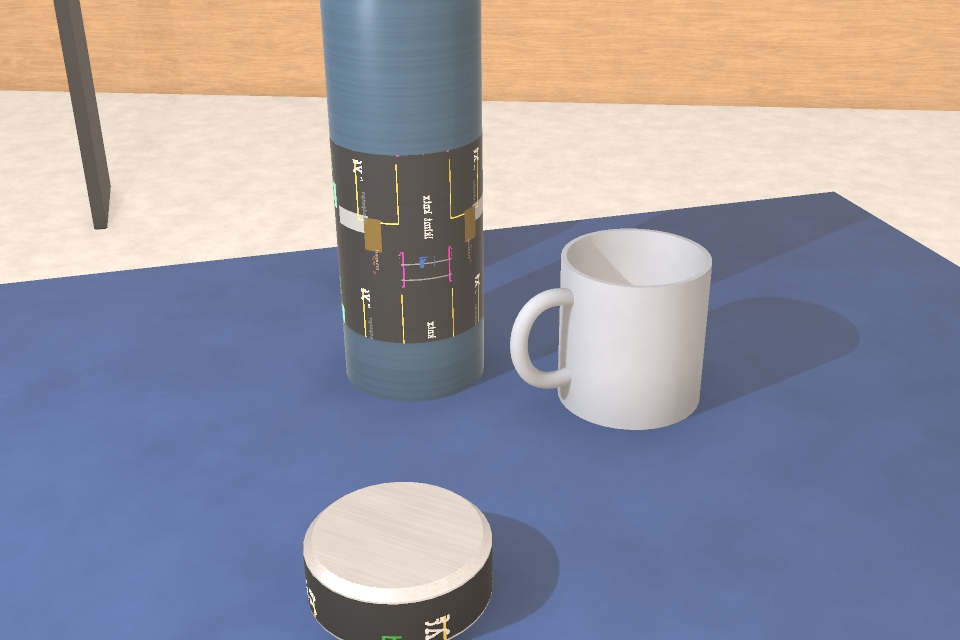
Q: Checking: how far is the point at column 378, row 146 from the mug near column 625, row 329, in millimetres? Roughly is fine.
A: 168mm
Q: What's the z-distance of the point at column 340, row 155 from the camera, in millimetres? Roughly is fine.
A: 608mm
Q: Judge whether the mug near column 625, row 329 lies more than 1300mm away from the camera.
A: No
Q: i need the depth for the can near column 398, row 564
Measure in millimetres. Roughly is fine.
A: 469mm
